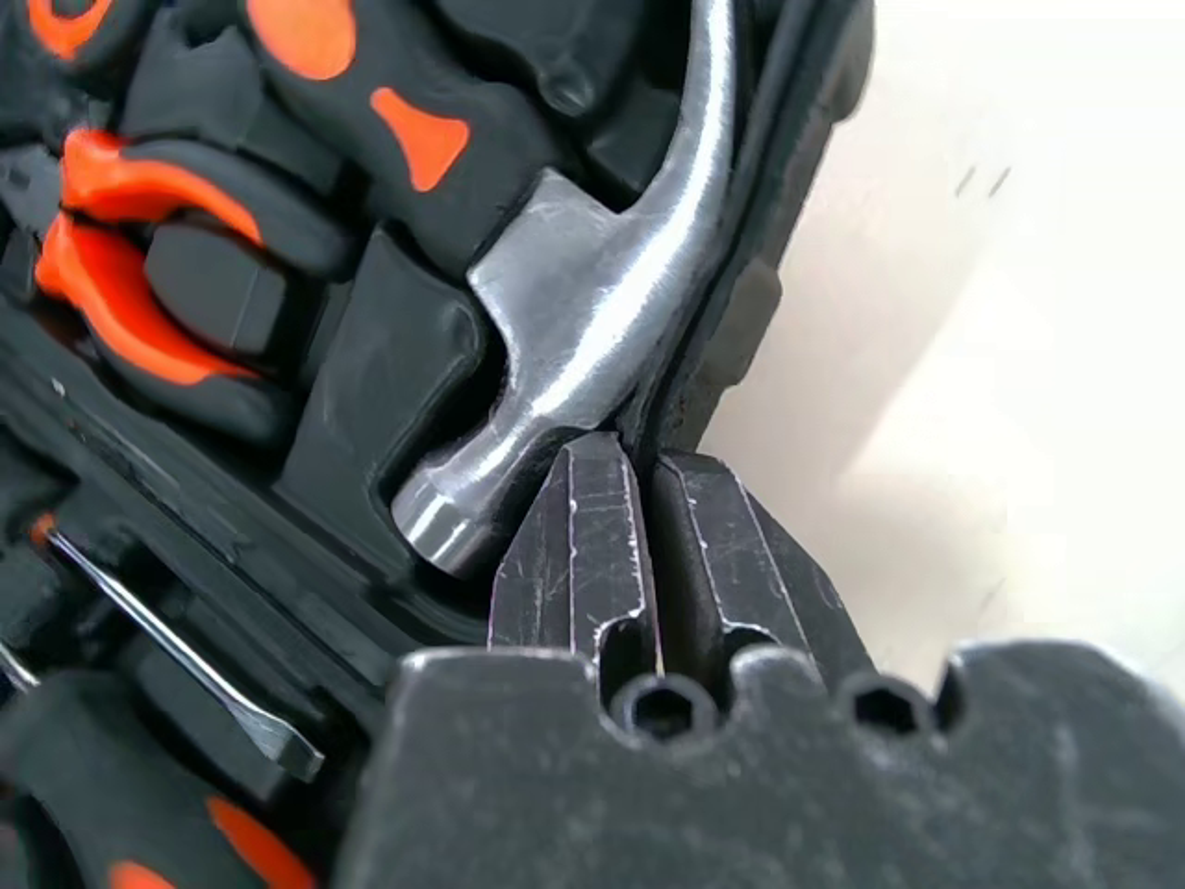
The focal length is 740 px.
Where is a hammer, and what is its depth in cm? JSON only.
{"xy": [582, 286], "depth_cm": 9.1}
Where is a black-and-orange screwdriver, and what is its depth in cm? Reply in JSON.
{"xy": [454, 147], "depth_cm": 9.6}
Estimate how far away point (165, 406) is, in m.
0.121
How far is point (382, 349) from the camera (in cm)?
10.3
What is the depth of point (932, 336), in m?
0.143
